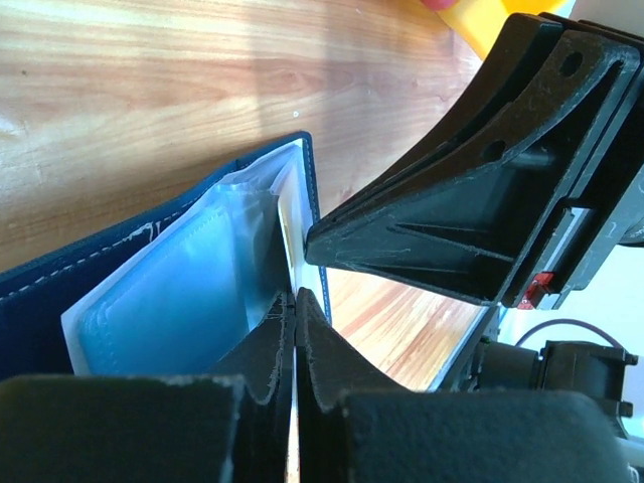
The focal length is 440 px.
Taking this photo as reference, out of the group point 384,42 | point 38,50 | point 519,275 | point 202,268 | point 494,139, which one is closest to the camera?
point 38,50

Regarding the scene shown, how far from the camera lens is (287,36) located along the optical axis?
0.580 feet

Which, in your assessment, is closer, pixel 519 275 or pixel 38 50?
pixel 38 50

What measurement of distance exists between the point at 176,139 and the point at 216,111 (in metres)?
0.020

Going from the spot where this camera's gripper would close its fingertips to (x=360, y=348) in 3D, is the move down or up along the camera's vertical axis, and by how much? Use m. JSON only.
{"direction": "down", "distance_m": 0.048}

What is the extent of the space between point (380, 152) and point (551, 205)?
12.3 centimetres

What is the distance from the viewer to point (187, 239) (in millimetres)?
123

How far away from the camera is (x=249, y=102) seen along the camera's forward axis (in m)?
0.163

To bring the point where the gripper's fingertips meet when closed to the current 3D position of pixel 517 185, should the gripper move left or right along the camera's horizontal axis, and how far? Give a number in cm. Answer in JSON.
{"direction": "right", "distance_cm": 8.0}

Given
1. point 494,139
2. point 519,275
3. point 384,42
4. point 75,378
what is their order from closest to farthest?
1. point 75,378
2. point 494,139
3. point 519,275
4. point 384,42

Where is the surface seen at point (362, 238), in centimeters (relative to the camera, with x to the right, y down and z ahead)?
(1.6, -0.1, 17.3)

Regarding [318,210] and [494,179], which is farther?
[318,210]

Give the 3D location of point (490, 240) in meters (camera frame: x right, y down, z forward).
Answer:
(0.065, 0.000, 0.172)

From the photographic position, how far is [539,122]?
0.140 m

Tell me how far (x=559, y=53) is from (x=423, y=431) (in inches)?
5.82

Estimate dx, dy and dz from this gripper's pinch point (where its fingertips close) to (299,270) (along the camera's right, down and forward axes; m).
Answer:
(0.001, -0.008, 0.021)

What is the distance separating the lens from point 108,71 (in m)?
0.116

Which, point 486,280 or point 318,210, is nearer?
point 486,280

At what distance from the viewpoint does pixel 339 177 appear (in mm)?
225

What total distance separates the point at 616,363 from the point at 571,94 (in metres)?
0.378

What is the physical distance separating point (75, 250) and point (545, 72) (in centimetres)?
15.2

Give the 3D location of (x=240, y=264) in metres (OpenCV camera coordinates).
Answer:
(-0.026, 0.007, 0.139)

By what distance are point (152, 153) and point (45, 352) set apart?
63 millimetres

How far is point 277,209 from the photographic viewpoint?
5.95 inches

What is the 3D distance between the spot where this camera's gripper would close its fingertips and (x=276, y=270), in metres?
0.012

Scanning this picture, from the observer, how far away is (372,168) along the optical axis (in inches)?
10.02

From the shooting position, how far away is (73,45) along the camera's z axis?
108 mm
